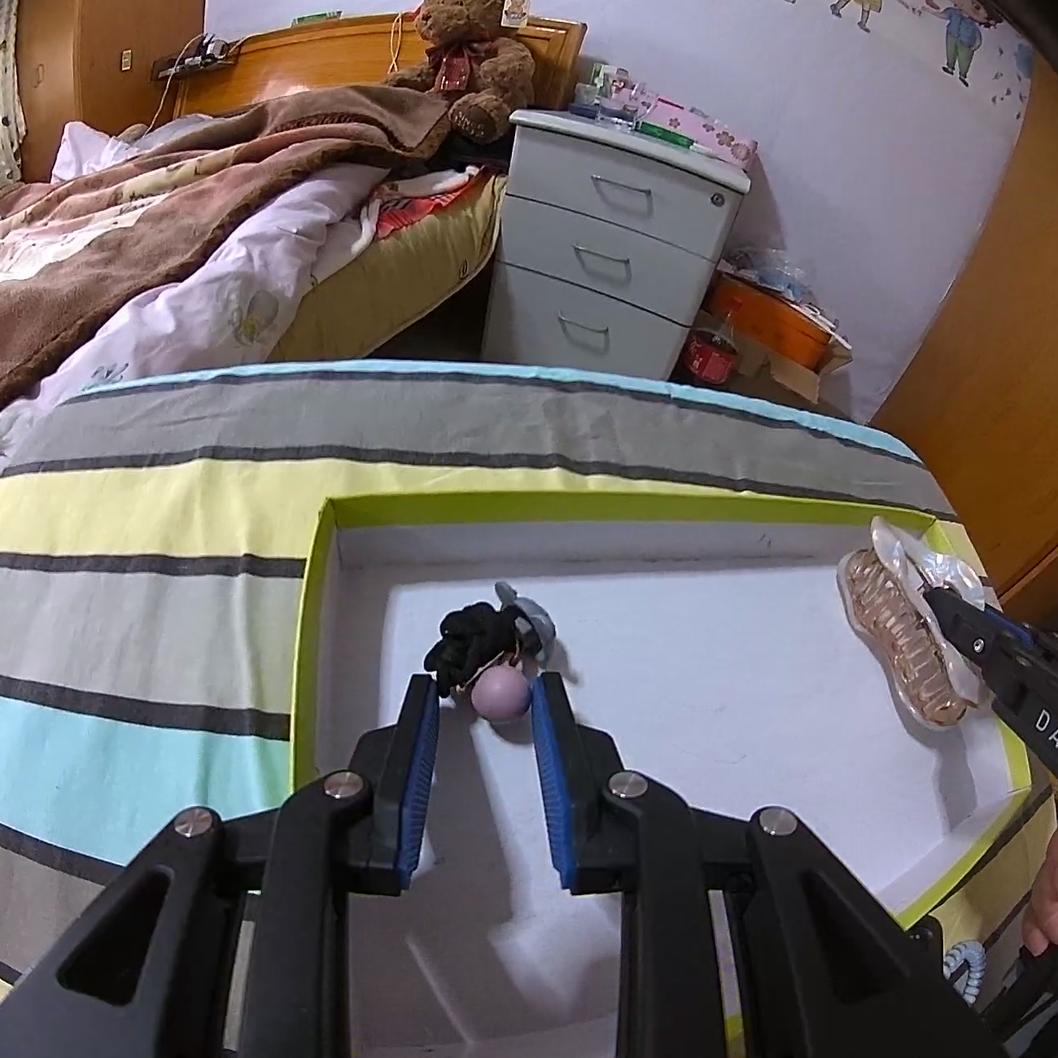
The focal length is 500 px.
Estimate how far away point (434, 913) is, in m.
0.10
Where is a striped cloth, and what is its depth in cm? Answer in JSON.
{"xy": [107, 677], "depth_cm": 12.3}
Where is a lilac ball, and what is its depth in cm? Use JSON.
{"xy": [500, 692], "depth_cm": 12.4}
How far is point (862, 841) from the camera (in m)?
0.12
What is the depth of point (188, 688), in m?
0.13
